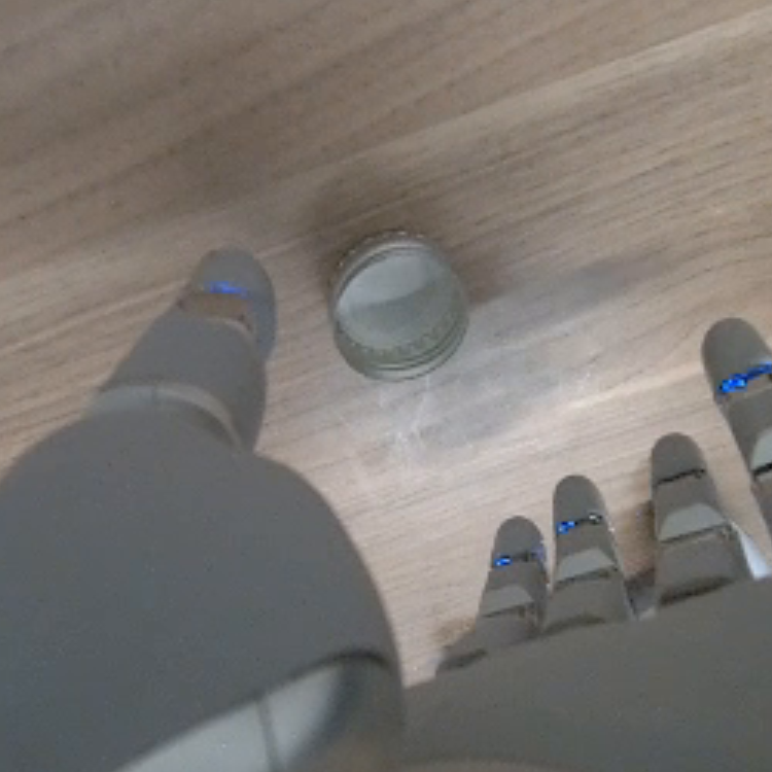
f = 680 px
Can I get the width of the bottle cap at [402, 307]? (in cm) 4.1 centimeters
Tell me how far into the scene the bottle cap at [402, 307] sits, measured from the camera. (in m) 0.203 meters
